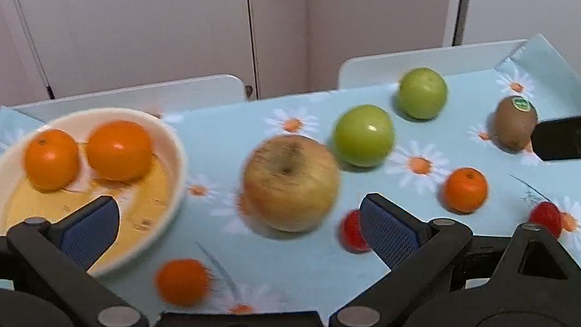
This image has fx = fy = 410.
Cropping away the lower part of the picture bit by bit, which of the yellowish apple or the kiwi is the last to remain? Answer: the kiwi
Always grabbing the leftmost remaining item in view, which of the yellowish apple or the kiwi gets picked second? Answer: the kiwi
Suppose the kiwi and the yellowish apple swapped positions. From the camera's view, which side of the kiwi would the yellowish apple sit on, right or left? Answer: right
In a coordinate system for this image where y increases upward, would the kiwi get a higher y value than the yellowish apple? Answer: yes
